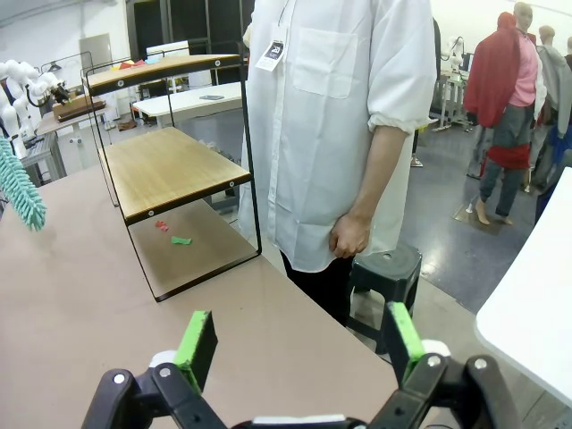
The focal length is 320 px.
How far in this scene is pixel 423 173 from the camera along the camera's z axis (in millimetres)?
2714

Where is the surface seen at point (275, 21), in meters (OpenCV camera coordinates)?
(-0.022, -0.432, 0.601)

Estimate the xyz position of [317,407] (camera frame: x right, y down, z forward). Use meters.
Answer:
(0.038, 0.221, 0.340)

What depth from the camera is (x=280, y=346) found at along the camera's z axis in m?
0.42

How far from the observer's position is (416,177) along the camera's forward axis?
2659 millimetres

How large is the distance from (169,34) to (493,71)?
6.92 meters

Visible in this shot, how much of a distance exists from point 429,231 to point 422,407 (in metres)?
2.11

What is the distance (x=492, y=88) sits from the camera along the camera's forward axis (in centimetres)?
160.2

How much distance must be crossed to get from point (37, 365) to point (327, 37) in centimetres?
76.0

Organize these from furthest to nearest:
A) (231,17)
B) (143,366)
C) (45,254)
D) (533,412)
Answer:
(231,17), (533,412), (45,254), (143,366)

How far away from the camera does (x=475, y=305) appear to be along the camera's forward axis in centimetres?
141.0

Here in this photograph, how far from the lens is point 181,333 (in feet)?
1.44

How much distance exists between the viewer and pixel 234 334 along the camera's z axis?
439mm

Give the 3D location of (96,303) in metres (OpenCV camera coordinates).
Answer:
(-0.331, 0.141, 0.482)

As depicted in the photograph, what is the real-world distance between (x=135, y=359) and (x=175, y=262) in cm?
21.8

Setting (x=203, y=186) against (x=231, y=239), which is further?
(x=231, y=239)

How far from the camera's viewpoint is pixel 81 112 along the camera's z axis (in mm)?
1898

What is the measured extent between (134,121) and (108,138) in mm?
969

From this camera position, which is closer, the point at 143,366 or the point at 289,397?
the point at 289,397

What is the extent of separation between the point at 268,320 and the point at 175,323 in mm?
142

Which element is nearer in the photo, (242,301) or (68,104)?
(242,301)

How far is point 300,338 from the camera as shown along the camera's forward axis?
430 mm

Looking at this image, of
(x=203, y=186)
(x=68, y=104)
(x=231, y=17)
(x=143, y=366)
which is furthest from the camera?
(x=231, y=17)
